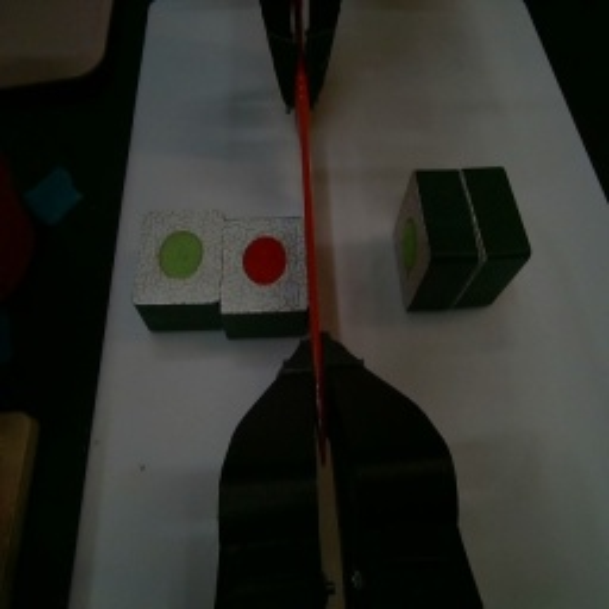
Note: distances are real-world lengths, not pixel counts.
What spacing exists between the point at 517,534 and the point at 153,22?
0.32 metres

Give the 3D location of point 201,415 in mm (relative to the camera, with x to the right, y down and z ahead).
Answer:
(-49, 37, 173)

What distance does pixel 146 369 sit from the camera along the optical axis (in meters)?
0.18

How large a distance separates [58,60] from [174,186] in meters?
0.12

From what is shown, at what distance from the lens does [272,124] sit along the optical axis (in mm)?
232

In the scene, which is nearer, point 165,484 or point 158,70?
point 165,484

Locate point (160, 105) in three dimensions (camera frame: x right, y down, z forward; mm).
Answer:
(-92, -98, 233)

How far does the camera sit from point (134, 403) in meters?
0.17

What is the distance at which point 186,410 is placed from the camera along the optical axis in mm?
173

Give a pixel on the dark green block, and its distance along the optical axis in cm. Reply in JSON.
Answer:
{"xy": [462, 239], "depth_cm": 15.8}

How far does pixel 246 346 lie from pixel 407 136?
0.478ft

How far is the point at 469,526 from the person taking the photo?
16.1cm

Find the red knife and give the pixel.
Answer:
(308, 227)

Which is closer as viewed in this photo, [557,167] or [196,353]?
[196,353]

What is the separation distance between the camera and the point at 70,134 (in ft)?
0.73

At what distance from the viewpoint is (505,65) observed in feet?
0.85

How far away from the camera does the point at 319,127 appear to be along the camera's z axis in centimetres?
23.3

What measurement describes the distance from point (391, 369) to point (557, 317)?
0.327ft
